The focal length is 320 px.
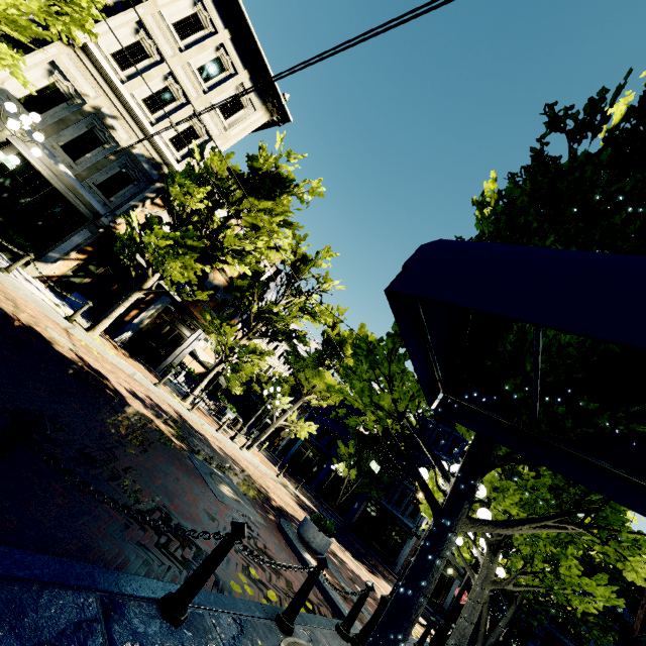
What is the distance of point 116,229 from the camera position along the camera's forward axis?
14305 mm

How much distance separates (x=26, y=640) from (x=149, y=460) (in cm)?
449

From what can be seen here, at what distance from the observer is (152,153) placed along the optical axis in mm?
14047

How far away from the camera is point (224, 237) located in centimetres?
1236

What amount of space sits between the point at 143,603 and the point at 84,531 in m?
0.95

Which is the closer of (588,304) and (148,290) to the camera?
(588,304)

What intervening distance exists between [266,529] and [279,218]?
35.2ft

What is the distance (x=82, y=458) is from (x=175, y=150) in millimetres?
14781

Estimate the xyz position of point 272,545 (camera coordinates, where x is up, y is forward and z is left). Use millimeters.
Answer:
(-4926, 7148, 1128)

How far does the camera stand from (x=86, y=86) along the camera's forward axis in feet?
39.9

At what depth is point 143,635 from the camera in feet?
7.60

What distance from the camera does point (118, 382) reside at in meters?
9.29

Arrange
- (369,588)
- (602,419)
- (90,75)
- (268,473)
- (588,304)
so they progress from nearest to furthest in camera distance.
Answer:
(588,304) → (602,419) → (369,588) → (90,75) → (268,473)

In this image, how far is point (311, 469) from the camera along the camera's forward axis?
35.7m

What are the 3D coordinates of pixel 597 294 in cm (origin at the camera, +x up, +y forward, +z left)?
(16, 180, -153)

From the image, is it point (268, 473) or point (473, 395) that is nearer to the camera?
point (473, 395)

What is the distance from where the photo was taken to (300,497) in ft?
66.9

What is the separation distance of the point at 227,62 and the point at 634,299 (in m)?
19.2

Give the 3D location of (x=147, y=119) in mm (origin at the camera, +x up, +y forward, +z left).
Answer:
(8683, 13789, 7476)

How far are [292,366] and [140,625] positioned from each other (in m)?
16.5

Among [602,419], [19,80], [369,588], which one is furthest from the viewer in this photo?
[19,80]

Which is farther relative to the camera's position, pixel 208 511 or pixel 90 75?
pixel 90 75

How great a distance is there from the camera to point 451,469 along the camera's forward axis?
20.0ft
